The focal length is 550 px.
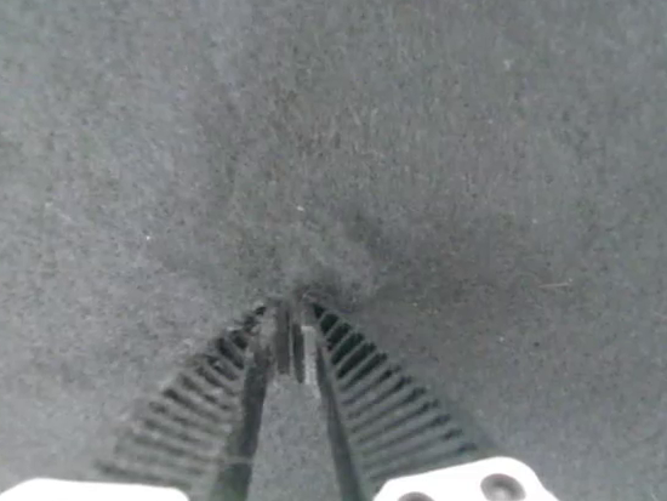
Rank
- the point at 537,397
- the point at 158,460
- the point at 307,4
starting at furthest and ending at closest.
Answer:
the point at 537,397, the point at 307,4, the point at 158,460

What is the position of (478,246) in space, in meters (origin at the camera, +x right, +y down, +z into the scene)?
(0.034, -0.001, 0.127)

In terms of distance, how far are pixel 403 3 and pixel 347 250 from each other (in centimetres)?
5.5

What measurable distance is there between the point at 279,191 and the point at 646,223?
0.084m

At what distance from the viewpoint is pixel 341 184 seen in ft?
0.406

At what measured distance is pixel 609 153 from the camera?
12.3cm

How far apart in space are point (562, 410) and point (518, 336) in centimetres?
2.3

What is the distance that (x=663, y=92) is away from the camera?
0.120m

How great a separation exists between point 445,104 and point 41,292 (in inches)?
4.00

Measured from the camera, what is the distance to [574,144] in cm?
12.2

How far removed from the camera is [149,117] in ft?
0.394

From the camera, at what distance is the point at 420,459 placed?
0.084 metres

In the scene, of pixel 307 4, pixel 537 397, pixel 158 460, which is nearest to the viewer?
pixel 158 460

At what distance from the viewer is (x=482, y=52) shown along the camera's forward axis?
11.8 centimetres

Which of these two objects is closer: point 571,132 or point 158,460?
point 158,460

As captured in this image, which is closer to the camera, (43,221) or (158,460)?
(158,460)

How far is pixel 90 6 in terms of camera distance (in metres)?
0.115

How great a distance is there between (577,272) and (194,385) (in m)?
0.089

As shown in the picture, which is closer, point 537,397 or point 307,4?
point 307,4

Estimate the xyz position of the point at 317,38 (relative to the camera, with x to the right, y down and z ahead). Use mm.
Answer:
(-3, -45, 117)

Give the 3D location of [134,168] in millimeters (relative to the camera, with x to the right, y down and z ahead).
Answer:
(-44, -18, 122)

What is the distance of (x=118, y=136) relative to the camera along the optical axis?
0.121m

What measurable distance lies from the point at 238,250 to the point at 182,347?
0.028m
